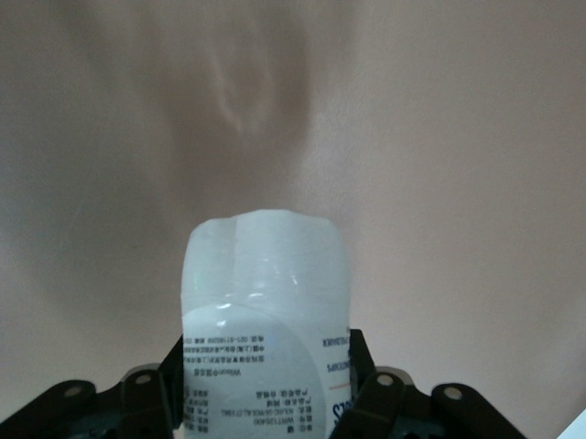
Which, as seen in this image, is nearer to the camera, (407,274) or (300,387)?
(300,387)

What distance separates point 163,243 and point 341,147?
0.482ft

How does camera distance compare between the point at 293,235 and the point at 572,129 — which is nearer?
the point at 293,235

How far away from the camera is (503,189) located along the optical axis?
24.0 centimetres

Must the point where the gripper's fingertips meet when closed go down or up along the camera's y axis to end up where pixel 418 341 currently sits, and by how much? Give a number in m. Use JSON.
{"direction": "down", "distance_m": 0.056}

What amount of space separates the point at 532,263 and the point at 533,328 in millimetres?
100

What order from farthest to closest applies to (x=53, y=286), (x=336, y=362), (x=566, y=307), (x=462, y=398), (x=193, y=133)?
(x=566, y=307)
(x=53, y=286)
(x=193, y=133)
(x=336, y=362)
(x=462, y=398)

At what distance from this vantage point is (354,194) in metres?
0.24

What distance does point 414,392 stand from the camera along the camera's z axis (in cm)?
11.1

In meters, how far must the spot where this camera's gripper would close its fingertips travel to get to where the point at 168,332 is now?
0.20

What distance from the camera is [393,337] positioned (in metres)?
0.35

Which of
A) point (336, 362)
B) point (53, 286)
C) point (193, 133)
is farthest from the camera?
point (53, 286)

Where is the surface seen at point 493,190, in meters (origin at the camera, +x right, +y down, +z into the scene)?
(0.135, -0.022, 0.240)

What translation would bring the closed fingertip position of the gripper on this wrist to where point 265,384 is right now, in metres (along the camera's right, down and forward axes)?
(0.001, -0.010, -0.050)

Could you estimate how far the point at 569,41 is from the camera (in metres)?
0.18

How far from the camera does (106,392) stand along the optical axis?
0.11 meters

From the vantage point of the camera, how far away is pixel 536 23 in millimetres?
177

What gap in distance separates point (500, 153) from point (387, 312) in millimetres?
165

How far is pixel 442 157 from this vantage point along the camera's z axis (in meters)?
0.22

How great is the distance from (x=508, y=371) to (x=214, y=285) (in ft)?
1.34

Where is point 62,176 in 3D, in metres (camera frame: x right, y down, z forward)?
(-0.148, -0.029, 0.223)

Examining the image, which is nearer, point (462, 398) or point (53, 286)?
point (462, 398)

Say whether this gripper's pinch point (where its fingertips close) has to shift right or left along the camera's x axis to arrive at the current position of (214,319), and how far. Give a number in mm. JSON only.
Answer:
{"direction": "left", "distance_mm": 18}

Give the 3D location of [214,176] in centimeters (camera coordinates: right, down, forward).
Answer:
(-5.2, -3.0, 22.7)

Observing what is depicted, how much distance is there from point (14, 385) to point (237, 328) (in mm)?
406

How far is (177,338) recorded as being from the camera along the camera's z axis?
0.34m

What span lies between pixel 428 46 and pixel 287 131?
8.7cm
